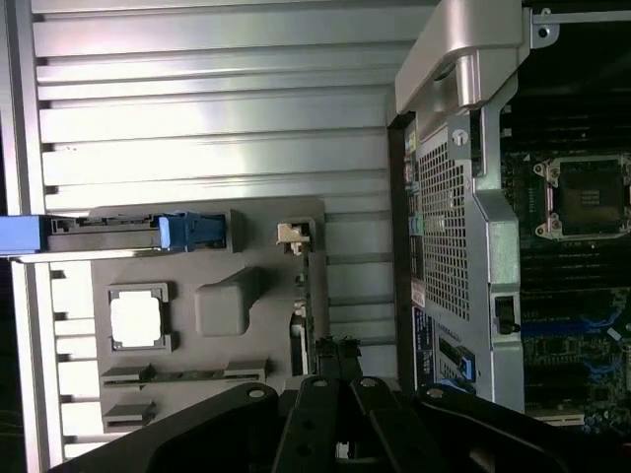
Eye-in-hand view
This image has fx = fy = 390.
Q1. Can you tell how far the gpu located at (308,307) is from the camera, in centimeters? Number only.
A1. 29.1

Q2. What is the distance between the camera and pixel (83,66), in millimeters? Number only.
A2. 360

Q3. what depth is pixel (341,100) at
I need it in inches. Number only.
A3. 14.2

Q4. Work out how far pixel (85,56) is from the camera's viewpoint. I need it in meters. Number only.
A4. 0.361

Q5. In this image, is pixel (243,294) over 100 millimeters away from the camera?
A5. Yes

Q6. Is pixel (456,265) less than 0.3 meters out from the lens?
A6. Yes

